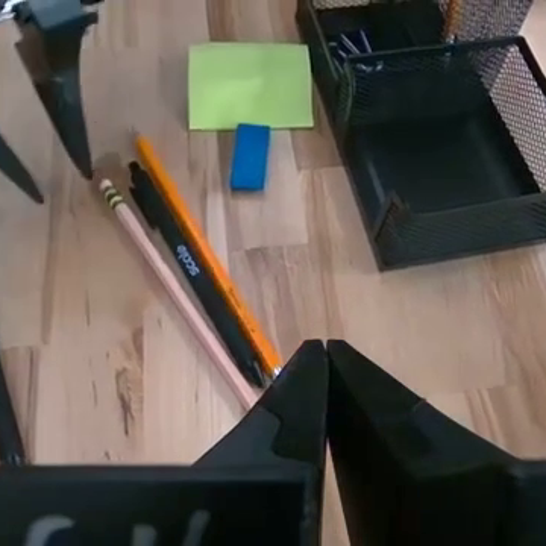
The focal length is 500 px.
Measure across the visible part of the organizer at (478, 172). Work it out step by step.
Actual span ≈ 11.3 cm
Opposite edges: (340, 149), (545, 79)
Span in pixels = √((545 − 340)² + (149 − 79)²) = 217 px
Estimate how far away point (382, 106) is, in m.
0.28
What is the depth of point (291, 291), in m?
0.25
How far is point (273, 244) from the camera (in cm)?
26.3
